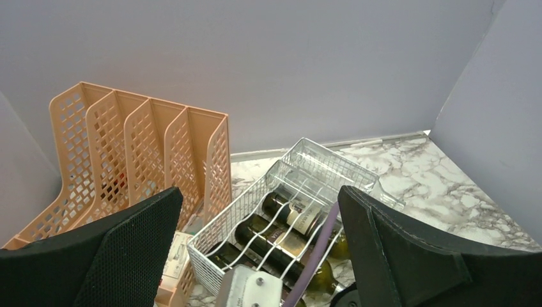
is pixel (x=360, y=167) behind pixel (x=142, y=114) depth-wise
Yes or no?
yes
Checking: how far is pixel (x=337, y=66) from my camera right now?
72.9 centimetres
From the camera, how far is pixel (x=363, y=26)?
67.2 centimetres
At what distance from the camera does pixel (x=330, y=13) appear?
62.9 centimetres
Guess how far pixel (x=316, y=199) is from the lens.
59.5 centimetres
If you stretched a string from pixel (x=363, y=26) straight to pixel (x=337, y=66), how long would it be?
11.2 centimetres
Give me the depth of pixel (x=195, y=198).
66.2 centimetres
